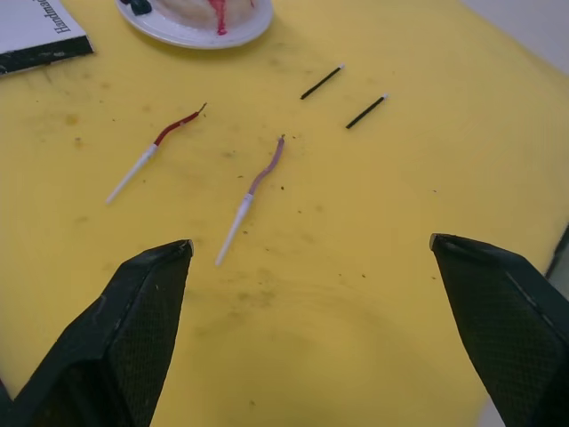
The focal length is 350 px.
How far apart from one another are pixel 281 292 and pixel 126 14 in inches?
8.84

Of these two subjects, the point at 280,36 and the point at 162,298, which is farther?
the point at 280,36

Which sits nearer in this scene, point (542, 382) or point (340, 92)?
point (542, 382)

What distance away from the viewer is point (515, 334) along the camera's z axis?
0.068 metres

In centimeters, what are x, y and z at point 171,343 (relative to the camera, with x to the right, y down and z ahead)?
(-2.9, 3.2, 8.6)

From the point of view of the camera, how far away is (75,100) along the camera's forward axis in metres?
0.222

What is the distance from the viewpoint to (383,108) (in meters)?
0.275

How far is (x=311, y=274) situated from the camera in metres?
0.195

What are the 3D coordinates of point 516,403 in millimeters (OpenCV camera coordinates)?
(46, 37, 68)

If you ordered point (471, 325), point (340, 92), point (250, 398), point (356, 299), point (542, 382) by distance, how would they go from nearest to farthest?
point (542, 382) < point (471, 325) < point (250, 398) < point (356, 299) < point (340, 92)

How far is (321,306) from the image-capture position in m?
0.186

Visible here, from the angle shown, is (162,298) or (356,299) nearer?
(162,298)

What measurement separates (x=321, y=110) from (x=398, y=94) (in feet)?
0.249

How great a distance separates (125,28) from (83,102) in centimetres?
8.1

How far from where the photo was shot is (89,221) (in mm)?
186

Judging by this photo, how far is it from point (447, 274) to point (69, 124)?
22.7 cm

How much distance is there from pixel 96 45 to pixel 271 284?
0.214m

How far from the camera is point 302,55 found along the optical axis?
289 mm

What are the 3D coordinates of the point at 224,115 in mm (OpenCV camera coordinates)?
(-43, -69, 241)

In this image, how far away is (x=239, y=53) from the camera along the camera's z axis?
0.275 metres

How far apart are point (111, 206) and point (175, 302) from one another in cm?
12.6

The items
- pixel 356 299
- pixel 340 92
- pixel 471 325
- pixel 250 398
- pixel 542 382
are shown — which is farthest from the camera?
pixel 340 92

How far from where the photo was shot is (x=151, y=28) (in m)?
0.242
